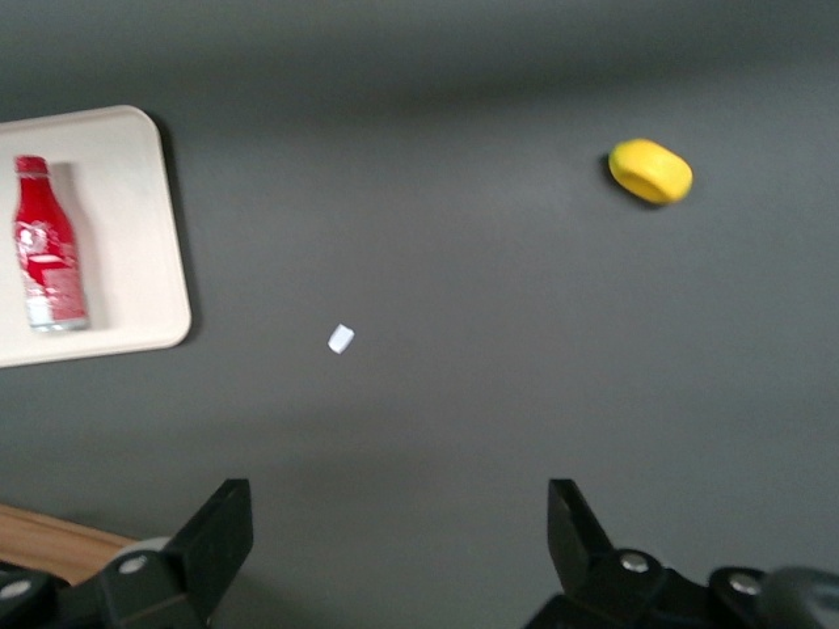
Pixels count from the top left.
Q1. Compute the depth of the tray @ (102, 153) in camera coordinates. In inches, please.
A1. 22.3 in

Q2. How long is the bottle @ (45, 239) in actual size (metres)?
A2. 0.187 m

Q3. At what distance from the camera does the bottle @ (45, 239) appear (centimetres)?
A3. 53.6 cm

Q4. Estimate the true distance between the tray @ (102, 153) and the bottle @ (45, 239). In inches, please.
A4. 4.5 in

